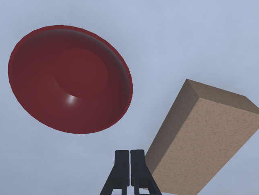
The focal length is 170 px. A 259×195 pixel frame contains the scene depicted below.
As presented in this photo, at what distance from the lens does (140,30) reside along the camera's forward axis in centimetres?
16.9

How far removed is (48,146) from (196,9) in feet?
0.85

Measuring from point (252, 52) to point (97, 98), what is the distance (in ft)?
0.59

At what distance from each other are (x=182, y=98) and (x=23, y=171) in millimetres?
281

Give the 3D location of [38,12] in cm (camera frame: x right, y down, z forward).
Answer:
(-8.5, -7.9, 15.9)

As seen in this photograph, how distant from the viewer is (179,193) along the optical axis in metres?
0.25

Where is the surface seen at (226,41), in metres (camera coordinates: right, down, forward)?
(0.101, -0.058, 0.176)

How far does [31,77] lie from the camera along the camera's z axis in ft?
0.57

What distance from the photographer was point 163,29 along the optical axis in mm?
169

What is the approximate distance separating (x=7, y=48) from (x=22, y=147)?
151 mm

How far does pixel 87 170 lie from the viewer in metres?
0.28

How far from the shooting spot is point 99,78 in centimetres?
19.2

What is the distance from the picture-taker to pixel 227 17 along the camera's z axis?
16.3cm

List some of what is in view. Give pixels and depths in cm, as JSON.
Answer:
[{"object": "bowl", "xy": [70, 79], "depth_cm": 19.2}, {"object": "box", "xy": [200, 136], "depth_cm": 18.8}]

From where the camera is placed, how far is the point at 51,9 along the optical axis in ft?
0.52
